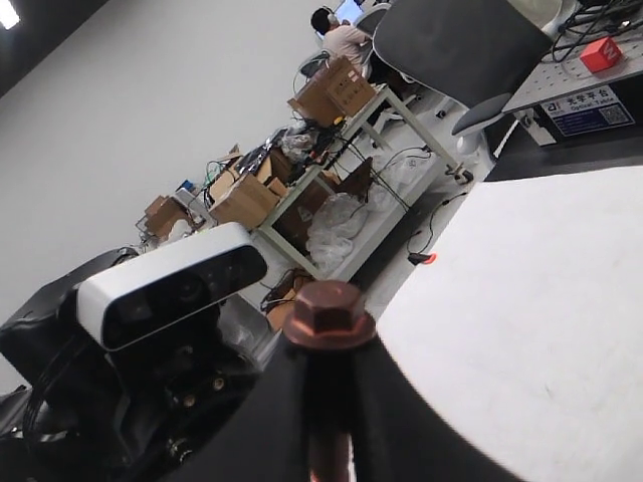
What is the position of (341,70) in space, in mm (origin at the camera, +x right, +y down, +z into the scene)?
(66, -641, 2119)

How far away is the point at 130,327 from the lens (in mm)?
196

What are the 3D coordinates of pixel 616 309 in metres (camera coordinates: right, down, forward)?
(0.244, 0.076, 0.417)

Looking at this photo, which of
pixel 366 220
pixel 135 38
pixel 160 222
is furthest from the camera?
pixel 135 38

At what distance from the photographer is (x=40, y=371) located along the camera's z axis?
0.21 metres

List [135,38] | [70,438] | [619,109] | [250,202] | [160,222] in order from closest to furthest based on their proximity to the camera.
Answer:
[70,438] → [619,109] → [250,202] → [160,222] → [135,38]

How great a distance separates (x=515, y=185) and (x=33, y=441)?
24.12 inches

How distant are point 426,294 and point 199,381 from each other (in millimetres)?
446

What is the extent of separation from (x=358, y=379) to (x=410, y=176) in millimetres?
2146

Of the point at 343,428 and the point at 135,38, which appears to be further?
the point at 135,38

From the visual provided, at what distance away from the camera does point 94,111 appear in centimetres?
308.7

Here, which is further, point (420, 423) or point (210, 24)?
point (210, 24)

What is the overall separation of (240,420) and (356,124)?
2090 millimetres

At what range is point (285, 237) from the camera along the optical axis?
2038mm

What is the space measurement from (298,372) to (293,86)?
3.44 meters

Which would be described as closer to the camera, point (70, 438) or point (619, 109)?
point (70, 438)

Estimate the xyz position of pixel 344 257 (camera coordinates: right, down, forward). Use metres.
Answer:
(0.076, 0.156, 2.022)

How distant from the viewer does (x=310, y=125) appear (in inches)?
86.05

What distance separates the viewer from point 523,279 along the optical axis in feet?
1.71

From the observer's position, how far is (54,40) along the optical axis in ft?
9.86

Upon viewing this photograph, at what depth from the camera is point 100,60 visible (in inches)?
121.73

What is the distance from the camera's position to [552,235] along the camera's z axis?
543 mm

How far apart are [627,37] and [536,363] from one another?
459mm
